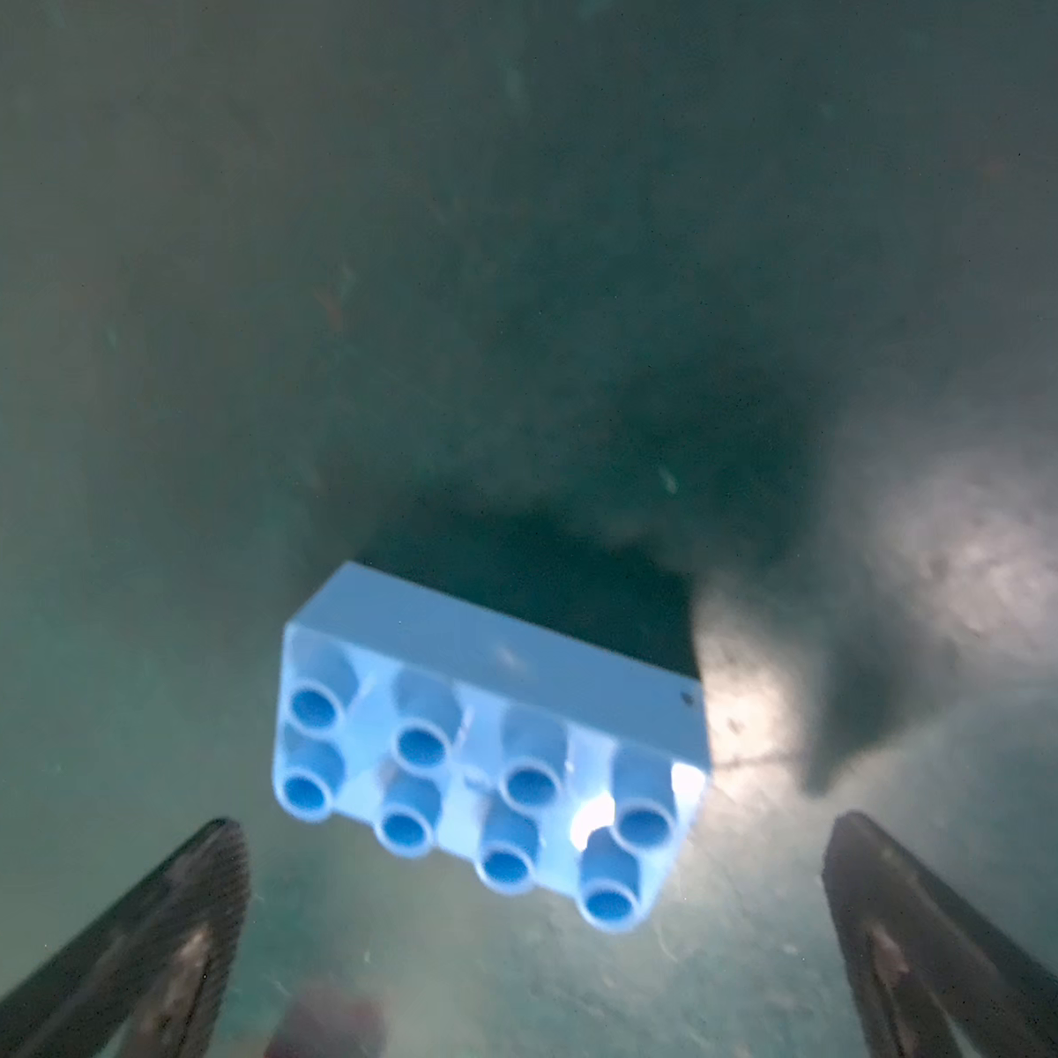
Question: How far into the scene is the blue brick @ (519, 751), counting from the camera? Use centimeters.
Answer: 8.1 centimetres

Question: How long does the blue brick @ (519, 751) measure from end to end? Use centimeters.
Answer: 6.0 centimetres

